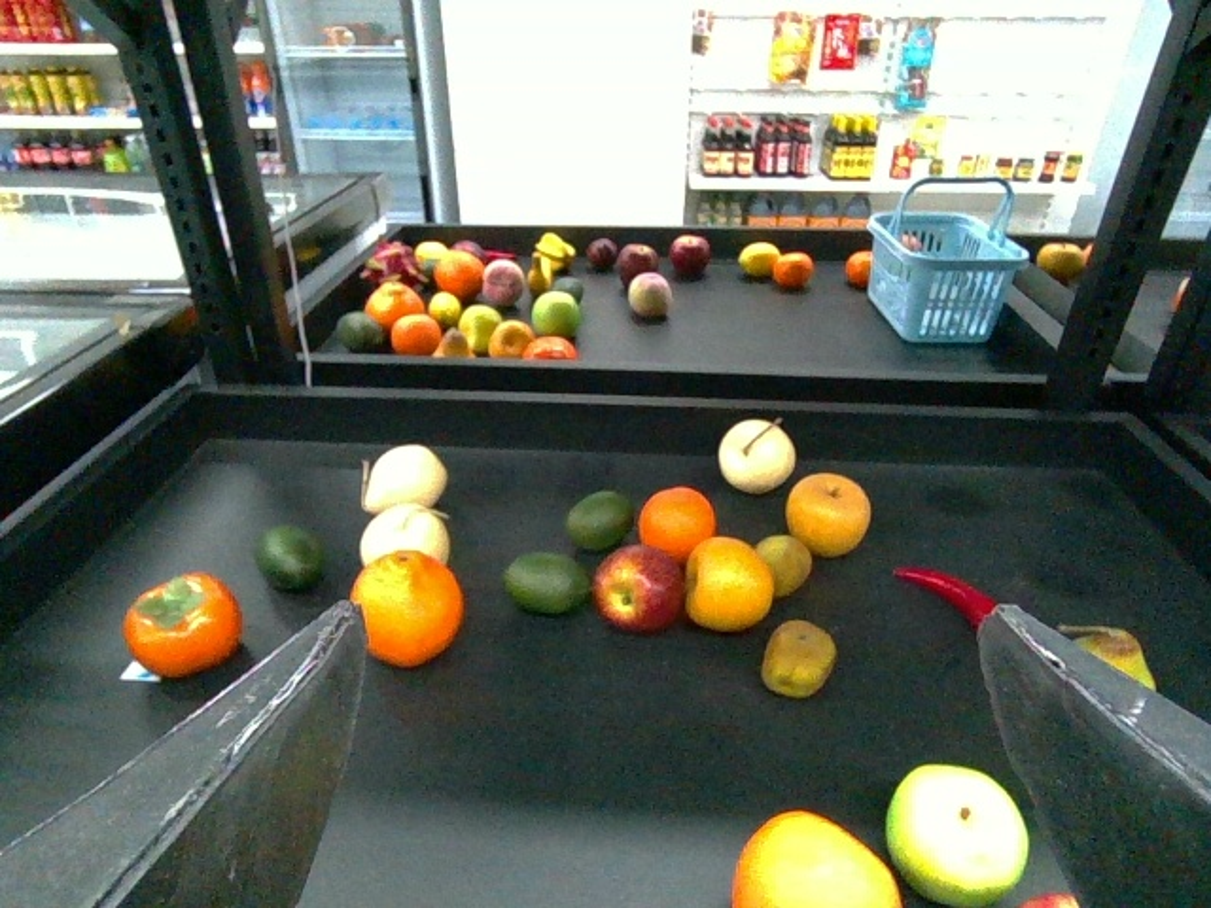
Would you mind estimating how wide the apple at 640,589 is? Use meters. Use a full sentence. To grasp the apple at 640,589, the gripper must open about 0.083 meters.
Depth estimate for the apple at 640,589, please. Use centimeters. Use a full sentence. The distance from the camera to the apple at 640,589 is 67.5 centimeters.
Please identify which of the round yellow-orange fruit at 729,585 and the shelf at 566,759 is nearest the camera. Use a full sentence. Between the round yellow-orange fruit at 729,585 and the shelf at 566,759, the one more in the foreground is the shelf.
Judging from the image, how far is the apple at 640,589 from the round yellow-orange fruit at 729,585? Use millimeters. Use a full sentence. The distance separating the apple at 640,589 and the round yellow-orange fruit at 729,585 is roughly 80 millimeters.
